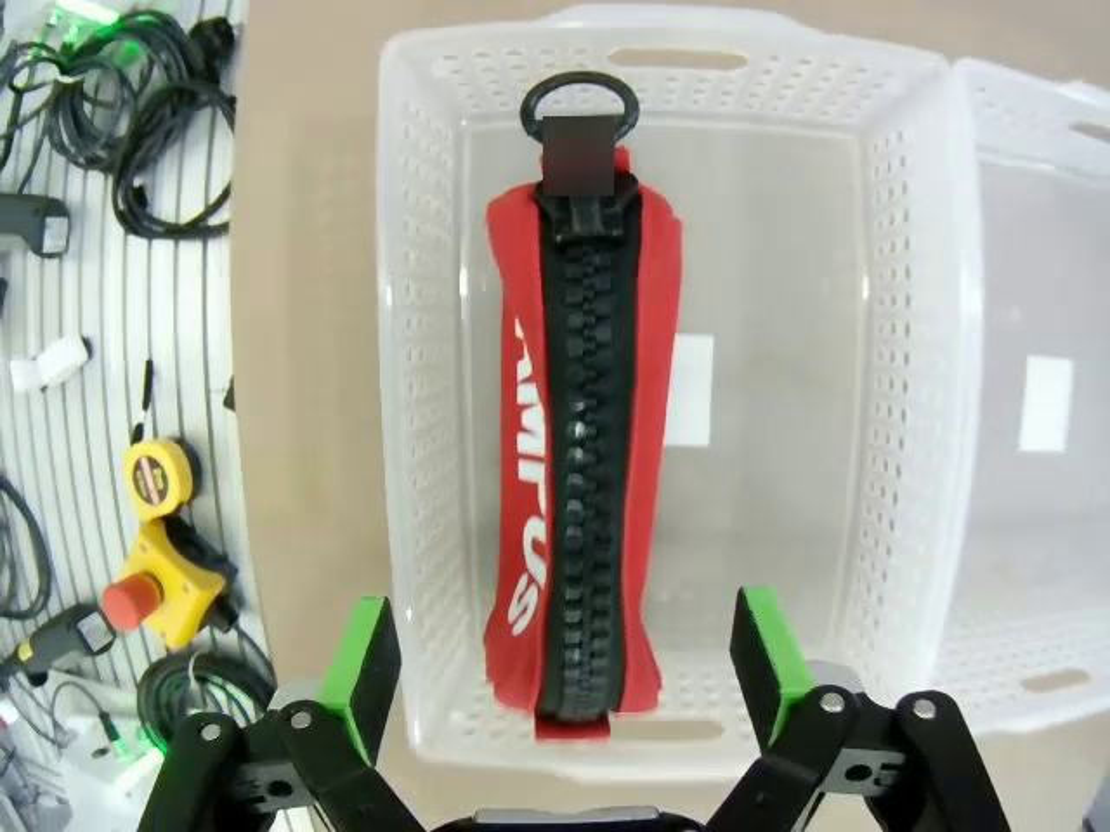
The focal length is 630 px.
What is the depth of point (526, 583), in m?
0.219
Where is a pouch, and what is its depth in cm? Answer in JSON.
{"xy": [581, 470], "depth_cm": 18.4}
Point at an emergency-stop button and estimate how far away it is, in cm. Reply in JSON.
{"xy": [158, 574], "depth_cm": 41.0}
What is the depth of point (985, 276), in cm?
25.7
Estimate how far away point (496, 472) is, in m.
0.292
